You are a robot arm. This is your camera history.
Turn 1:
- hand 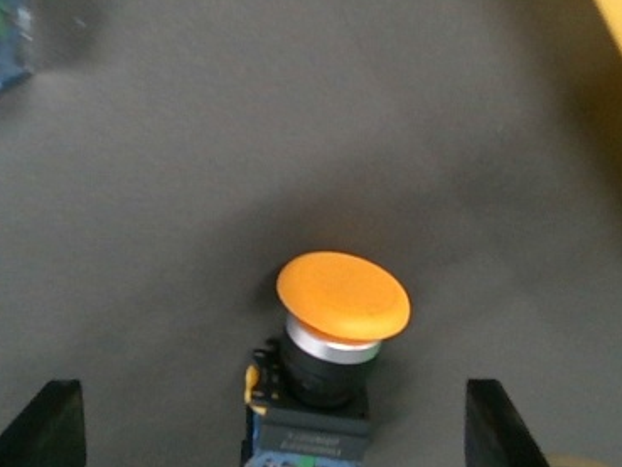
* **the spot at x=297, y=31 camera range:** 7.0 inches
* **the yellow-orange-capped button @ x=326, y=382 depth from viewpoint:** 7.6 inches
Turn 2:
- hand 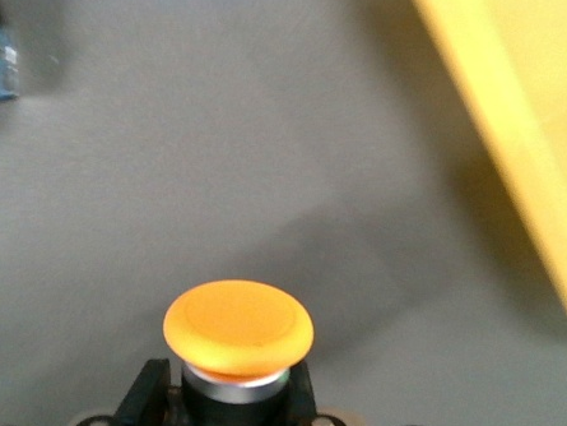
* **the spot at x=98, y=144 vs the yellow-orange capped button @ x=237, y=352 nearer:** the yellow-orange capped button @ x=237, y=352
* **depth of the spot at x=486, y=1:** 7.3 inches
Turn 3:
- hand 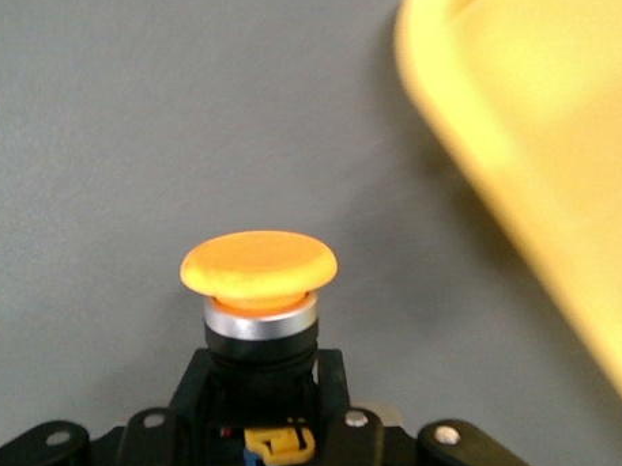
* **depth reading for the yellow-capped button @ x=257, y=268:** 5.0 inches
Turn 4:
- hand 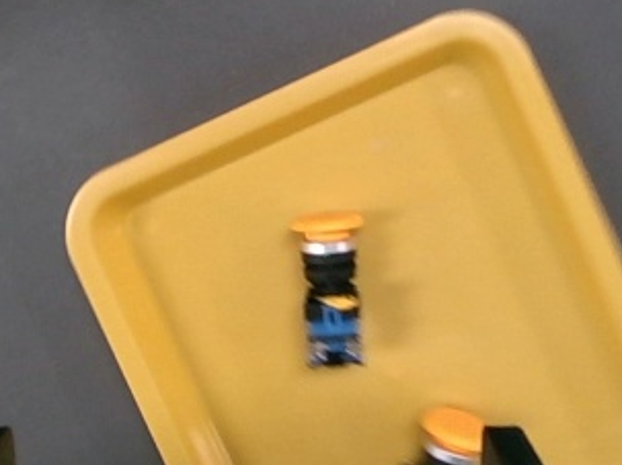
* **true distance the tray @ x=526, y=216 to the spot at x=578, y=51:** 3.6 inches
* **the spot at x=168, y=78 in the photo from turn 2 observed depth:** 7.0 inches
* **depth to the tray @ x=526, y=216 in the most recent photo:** 17.1 inches
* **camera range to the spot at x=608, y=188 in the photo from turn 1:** 8.1 inches
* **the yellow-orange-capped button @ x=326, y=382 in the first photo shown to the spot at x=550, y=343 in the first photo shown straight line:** 3.4 inches
